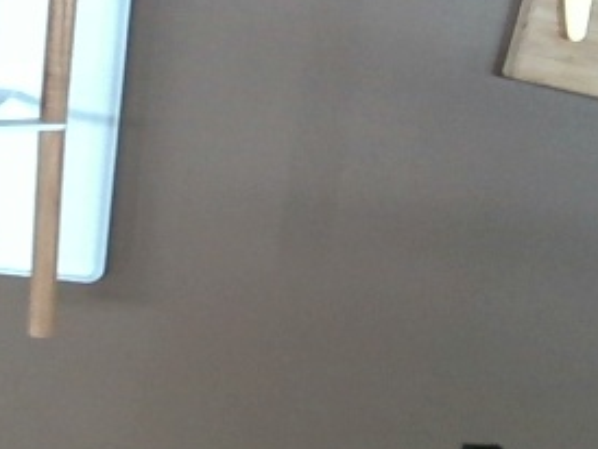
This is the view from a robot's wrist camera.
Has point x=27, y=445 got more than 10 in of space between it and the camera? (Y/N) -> Y.
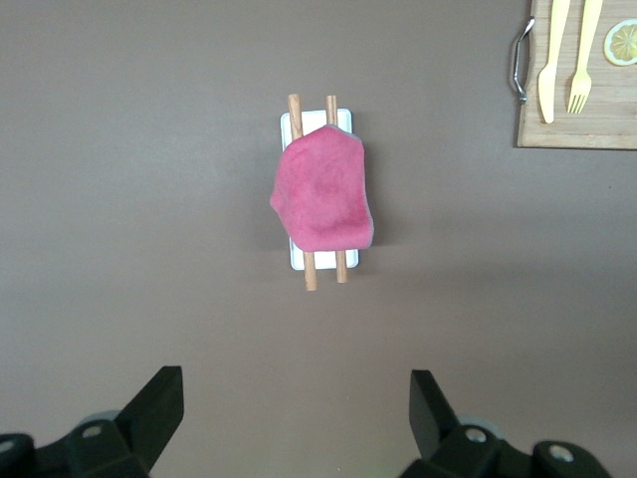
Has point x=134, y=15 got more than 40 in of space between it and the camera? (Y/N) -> N.
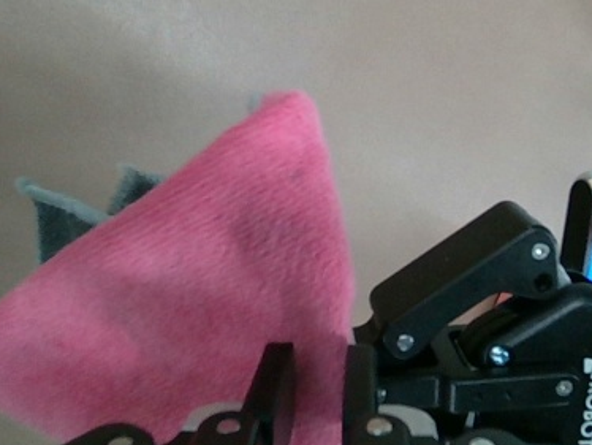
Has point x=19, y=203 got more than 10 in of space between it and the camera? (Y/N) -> Y.
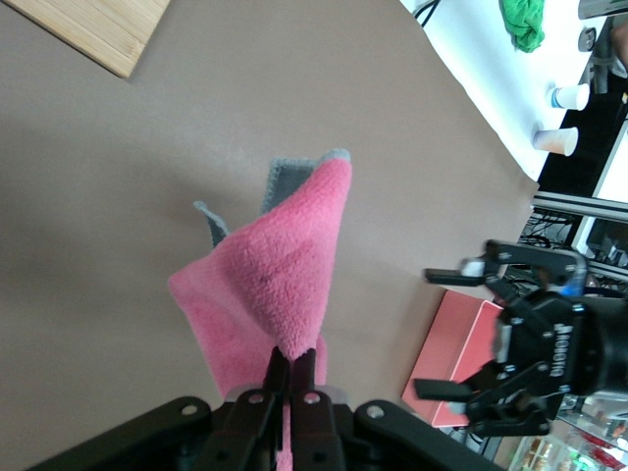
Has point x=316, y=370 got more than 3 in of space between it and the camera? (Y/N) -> Y.
